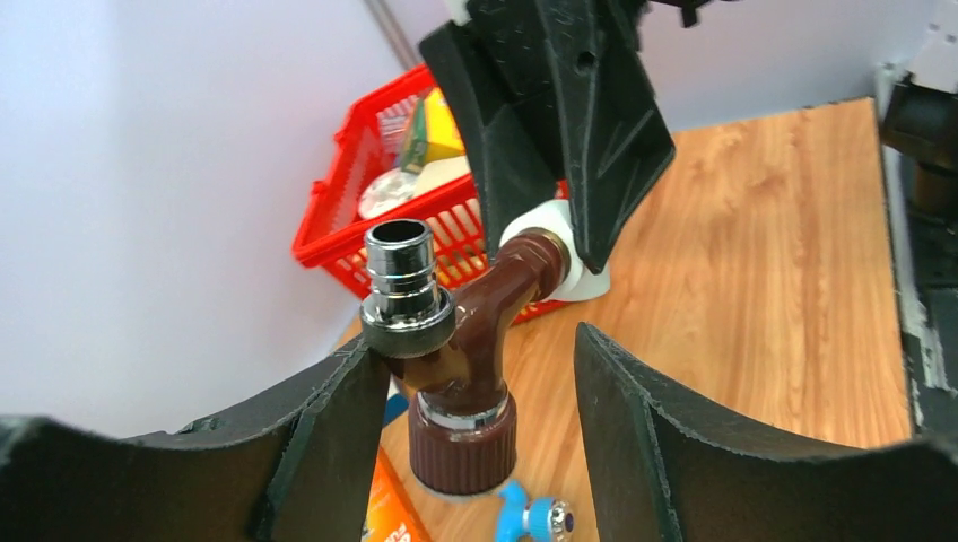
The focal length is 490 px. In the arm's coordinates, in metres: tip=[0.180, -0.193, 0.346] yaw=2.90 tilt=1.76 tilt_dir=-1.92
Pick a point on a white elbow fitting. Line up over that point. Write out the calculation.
White elbow fitting: pixel (557, 225)
Where the gripper would land: (483, 332)
Offset right in the picture: about 0.026 m
Offset up in the picture: about 0.061 m
Picture right, in the arm's axes = (cos(yaw), sin(yaw)) = (cos(2.90), sin(2.90)) = (-0.971, 0.239)
Picture up, in the arm's axes = (-sin(yaw), cos(yaw)) = (-0.239, -0.971)
Move = offset right * picture right + offset up * picture up = 0.026 * (-0.971, 0.239) + 0.061 * (-0.239, -0.971) = (-0.040, -0.053) m
Target = tip + move = (0.180, -0.193) + (-0.040, -0.053) = (0.140, -0.246) m
Distance to move = sqrt((-0.040)^2 + (-0.053)^2) = 0.066 m
Lined up to begin with (within 0.02 m)? 0.066 >= 0.02, so no
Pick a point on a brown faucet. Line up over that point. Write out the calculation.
Brown faucet: pixel (441, 355)
Where the gripper would land: (483, 332)
Offset right in the picture: about -0.004 m
Offset up in the picture: about -0.021 m
Picture right, in the arm's axes = (cos(yaw), sin(yaw)) = (cos(2.90), sin(2.90)) = (-0.971, 0.239)
Picture up, in the arm's axes = (-sin(yaw), cos(yaw)) = (-0.239, -0.971)
Move = offset right * picture right + offset up * picture up = -0.004 * (-0.971, 0.239) + (-0.021) * (-0.239, -0.971) = (0.009, 0.019) m
Target = tip + move = (0.180, -0.193) + (0.009, 0.019) = (0.189, -0.174) m
Distance to move = sqrt(0.009^2 + 0.019^2) = 0.021 m
Lined up to begin with (within 0.02 m)? 0.021 >= 0.02, so no
